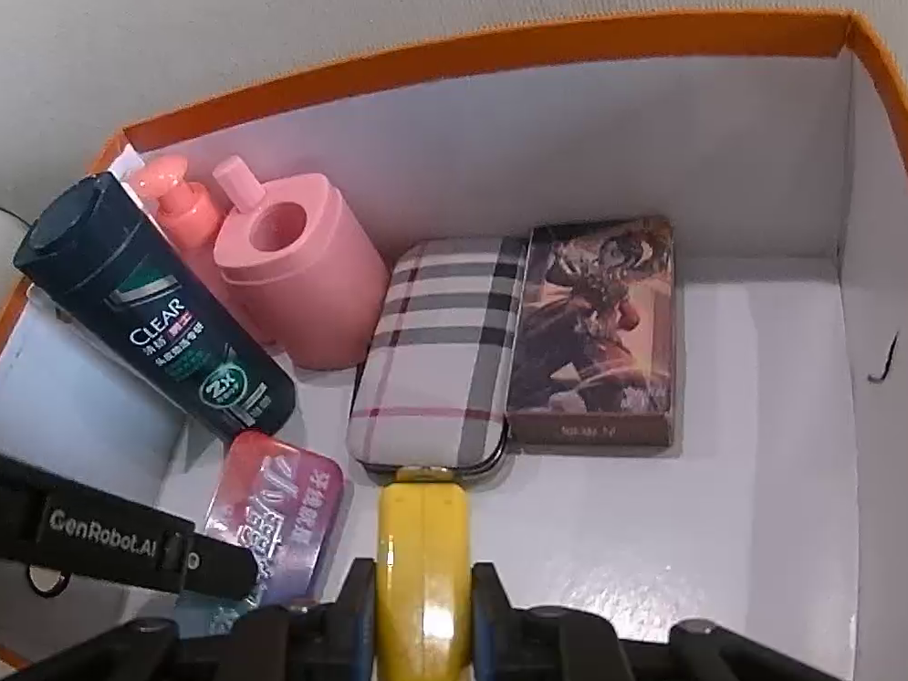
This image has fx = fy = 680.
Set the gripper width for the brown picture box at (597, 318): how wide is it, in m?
0.054 m
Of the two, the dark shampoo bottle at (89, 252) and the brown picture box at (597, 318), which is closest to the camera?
The dark shampoo bottle
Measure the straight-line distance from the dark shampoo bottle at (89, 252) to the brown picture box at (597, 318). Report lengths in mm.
172 mm
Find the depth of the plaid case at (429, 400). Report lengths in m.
0.235 m
